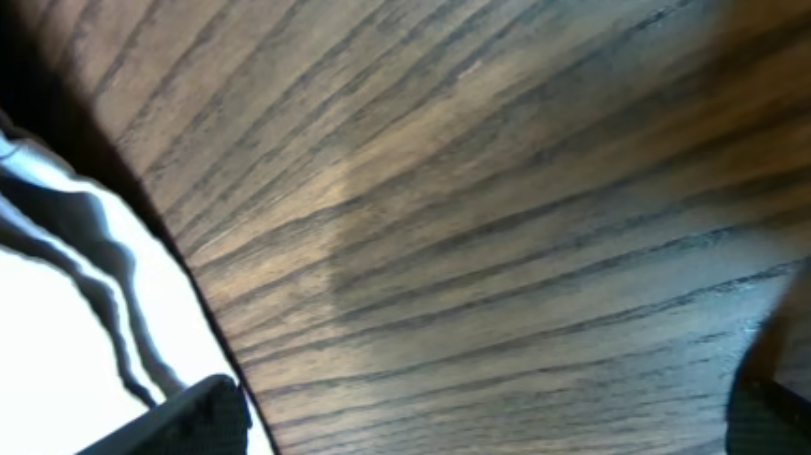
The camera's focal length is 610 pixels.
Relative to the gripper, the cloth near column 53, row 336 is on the left.
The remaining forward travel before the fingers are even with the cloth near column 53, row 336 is 4.6 centimeters.
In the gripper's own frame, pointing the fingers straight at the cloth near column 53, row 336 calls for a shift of 10.6 centimeters left and 2.4 centimeters down.
